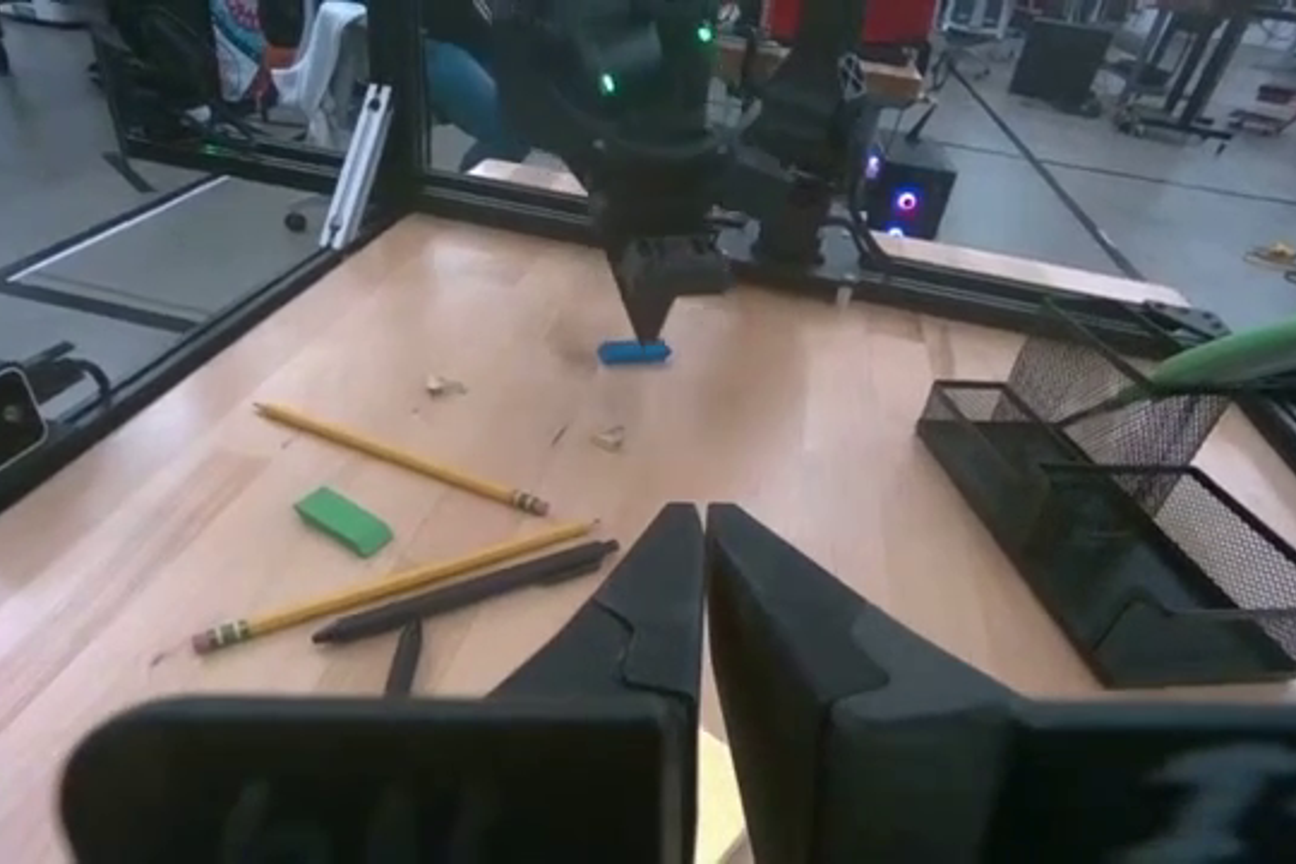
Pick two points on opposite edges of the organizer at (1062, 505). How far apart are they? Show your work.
Actual size ≈ 21.5 cm
Opposite edges: (1025, 350), (1268, 681)
Size in the image = √((1268 − 1025)² + (681 − 350)²) = 411 px
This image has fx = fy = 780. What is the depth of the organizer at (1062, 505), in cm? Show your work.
Depth = focal length × actual size ÷ size in the image = 780 × 21.5 ÷ 411 = 40.8 cm
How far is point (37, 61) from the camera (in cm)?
394.2
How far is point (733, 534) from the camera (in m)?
0.096
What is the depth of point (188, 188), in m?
2.859
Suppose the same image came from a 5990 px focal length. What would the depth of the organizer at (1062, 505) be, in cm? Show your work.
Depth = focal length × actual size ÷ size in the image = 5990 × 21.5 ÷ 411 = 313.3 cm
